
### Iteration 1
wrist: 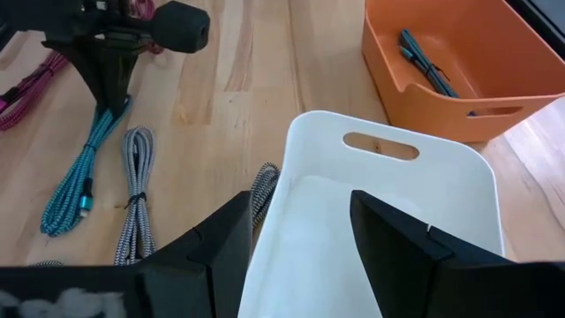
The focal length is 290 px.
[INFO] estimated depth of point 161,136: 29.3 centimeters
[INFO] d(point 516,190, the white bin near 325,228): 19.0 centimeters
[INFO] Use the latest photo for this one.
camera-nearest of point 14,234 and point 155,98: point 14,234
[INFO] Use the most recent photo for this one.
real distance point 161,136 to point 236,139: 7.8 centimeters

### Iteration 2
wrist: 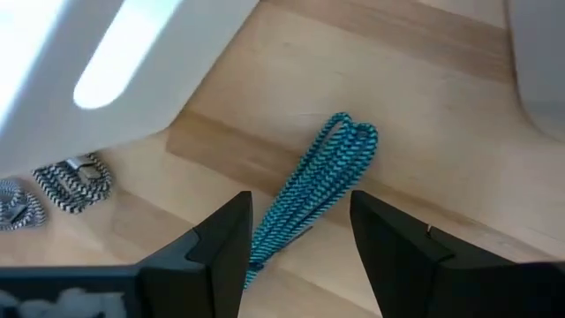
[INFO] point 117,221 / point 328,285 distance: 12.0 centimeters
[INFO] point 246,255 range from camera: 9.2 centimeters
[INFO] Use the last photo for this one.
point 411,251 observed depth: 6.7 centimeters
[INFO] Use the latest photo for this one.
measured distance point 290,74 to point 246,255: 7.8 centimeters

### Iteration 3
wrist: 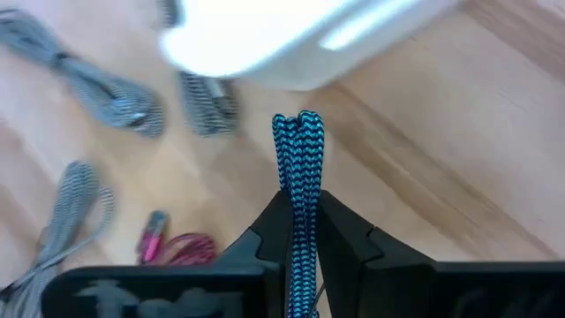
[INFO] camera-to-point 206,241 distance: 17.2 centimeters
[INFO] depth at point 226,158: 17.0 centimeters
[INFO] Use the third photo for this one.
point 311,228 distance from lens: 10.0 centimeters
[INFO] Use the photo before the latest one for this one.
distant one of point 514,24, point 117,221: point 117,221
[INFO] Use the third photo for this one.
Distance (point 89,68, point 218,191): 12.2 centimeters
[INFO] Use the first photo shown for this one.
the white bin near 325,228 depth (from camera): 24.3 centimeters
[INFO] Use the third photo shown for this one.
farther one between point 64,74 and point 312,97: point 64,74
